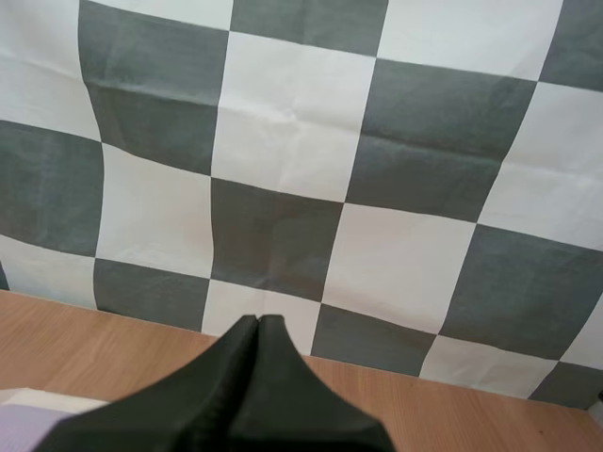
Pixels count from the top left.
Which sits closer to the camera, pixel (338, 131) or pixel (24, 193), in this frame? Answer: pixel (338, 131)
What's the camera's distance to pixel (501, 292), in mm? Answer: approximately 442 mm
Okay, pixel (459, 330) versus pixel (345, 184): which one's closer to the camera? Answer: pixel (345, 184)
